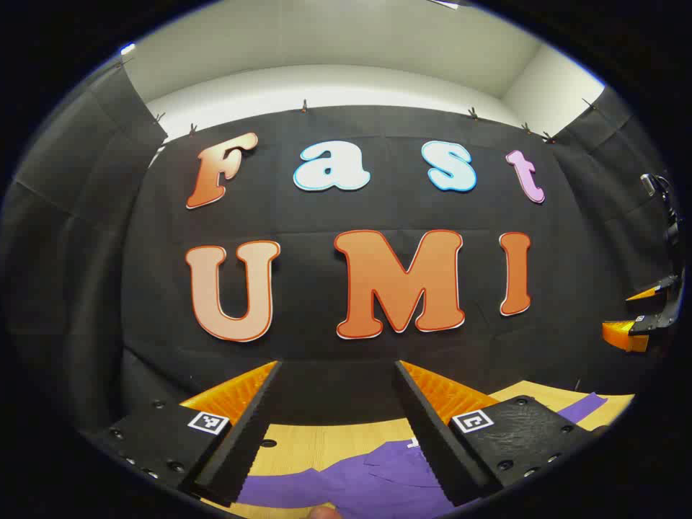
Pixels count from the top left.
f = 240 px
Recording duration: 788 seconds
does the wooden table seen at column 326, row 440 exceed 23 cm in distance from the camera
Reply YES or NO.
YES
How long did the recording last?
788 seconds
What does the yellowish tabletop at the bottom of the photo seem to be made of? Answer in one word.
Wood
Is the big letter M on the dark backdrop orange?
Yes, it's orange.
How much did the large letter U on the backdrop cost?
Can't tell from the photo.
